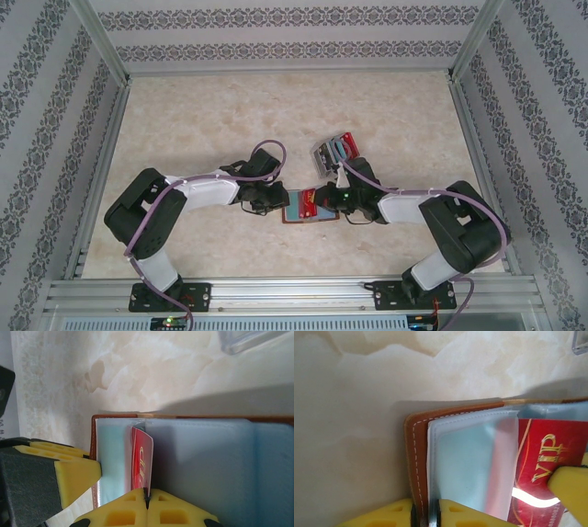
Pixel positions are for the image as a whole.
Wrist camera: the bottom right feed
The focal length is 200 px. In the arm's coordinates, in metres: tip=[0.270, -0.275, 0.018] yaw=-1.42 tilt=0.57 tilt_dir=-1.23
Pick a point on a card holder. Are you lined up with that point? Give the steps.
Card holder: at (417, 445)
Spot straight below the gripper: (426, 508)
Gap right in the picture: about -0.004 m
Gap up in the picture: about 0.034 m
Picture right, in the arm's axes = (cos(yaw), sin(yaw)) = (cos(-1.42), sin(-1.42)) = (0.150, -0.989)
Picture up, in the arm's axes = (-sin(yaw), cos(yaw)) = (0.989, 0.150)
Move = gap right * picture right + gap up * picture up = -0.004 * (0.150, -0.989) + 0.034 * (0.989, 0.150) = (0.033, 0.009) m
Goal = tip + move = (0.270, -0.275) + (0.033, 0.009) = (0.303, -0.266) m
Distance to move = sqrt(0.033^2 + 0.009^2) = 0.034 m
Lined up (within 0.02 m)? 0.034 >= 0.02, so no
